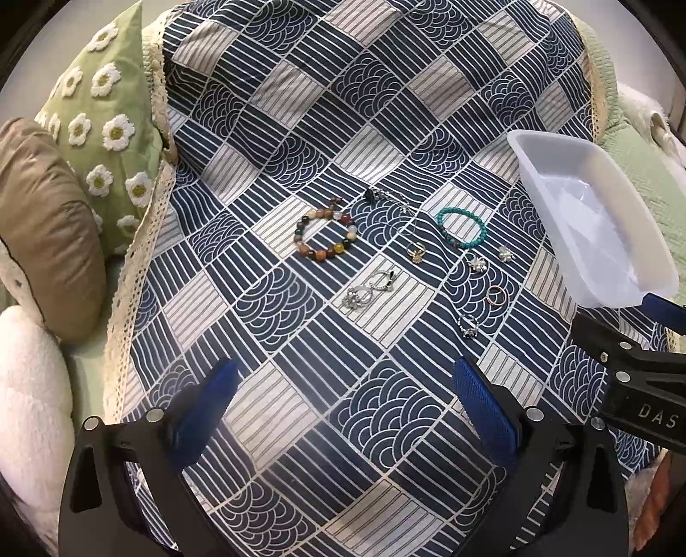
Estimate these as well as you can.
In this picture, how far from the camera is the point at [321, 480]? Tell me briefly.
17.1 centimetres from the camera.
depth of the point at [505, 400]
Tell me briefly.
Roughly 7.2 centimetres from the viewpoint.
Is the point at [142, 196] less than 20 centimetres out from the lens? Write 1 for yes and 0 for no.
0
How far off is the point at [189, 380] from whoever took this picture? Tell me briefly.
Its depth is about 22.1 centimetres.
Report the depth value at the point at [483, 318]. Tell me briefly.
Around 22.1 centimetres.
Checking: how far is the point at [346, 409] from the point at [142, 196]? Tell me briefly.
Best guess: 34.1 centimetres.
